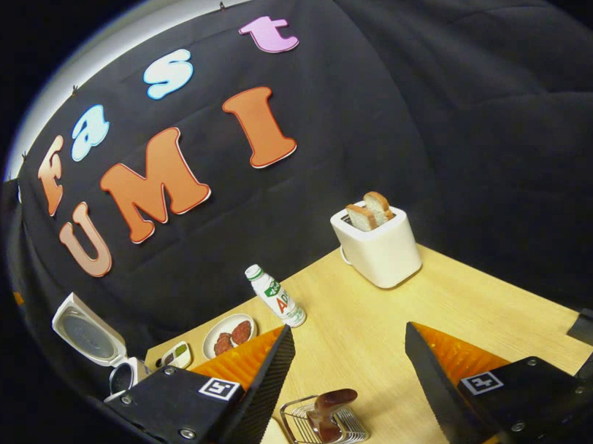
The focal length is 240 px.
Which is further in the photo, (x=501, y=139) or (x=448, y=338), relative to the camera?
(x=501, y=139)

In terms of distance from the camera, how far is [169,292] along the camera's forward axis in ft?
2.515

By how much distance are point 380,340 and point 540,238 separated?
0.672 metres

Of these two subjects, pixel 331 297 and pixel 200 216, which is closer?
pixel 331 297

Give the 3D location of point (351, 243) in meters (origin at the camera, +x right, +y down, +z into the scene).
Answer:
(0.113, 0.051, 0.471)

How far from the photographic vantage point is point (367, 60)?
2.204ft

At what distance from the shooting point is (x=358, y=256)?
48.2 centimetres

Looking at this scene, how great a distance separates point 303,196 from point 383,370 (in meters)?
0.628

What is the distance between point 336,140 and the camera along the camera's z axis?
0.749m

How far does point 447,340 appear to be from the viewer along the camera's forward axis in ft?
0.309

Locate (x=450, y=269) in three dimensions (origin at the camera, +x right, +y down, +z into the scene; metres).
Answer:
(0.301, 0.109, 0.382)

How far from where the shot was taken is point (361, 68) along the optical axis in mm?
681

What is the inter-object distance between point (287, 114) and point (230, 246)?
52.5 cm

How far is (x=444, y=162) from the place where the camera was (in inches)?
28.23

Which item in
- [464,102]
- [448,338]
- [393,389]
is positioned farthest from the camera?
[464,102]

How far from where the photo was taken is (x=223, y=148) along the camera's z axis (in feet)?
2.257

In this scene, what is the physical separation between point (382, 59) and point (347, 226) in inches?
32.15

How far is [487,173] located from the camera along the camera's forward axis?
565 millimetres

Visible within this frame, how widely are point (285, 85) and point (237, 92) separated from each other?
0.162 m

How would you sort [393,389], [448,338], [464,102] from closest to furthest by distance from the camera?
[448,338]
[393,389]
[464,102]

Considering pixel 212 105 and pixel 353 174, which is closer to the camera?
pixel 212 105

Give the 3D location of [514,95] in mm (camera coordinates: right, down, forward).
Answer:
(568, -418, 333)

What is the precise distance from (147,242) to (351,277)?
0.691 meters
